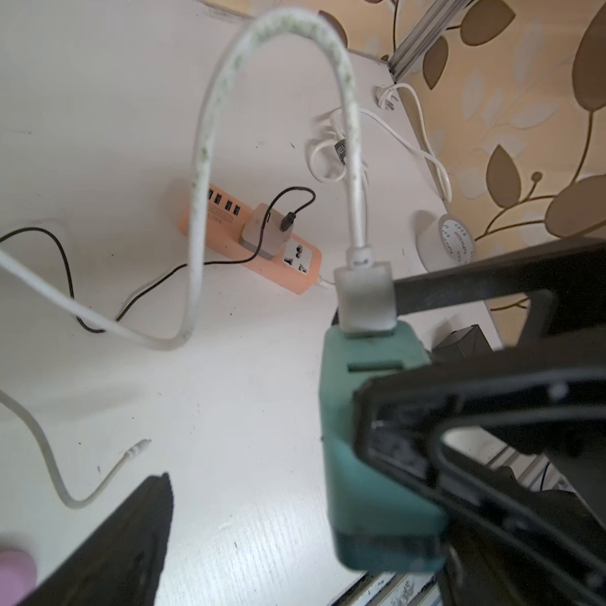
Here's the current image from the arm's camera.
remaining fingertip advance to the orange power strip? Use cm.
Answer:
28.7
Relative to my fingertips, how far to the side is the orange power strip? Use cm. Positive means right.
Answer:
-0.7
